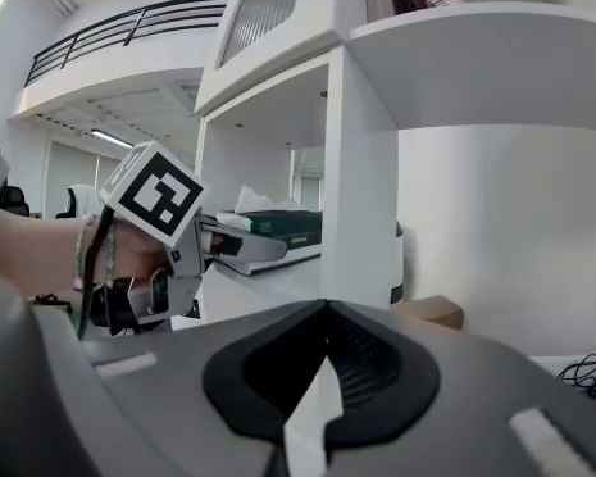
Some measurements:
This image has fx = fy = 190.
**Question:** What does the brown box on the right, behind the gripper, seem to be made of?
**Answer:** It seems to be made of cardboard.

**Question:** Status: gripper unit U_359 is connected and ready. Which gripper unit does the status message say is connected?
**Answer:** The status message says gripper unit U_359 is connected.

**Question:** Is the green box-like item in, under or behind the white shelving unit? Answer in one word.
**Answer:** In

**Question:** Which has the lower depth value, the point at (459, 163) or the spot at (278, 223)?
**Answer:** spot at (278, 223)

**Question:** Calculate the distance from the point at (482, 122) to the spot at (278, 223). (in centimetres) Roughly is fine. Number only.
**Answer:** 37

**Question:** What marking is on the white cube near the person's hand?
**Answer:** It has a black and white square marker pattern on it.

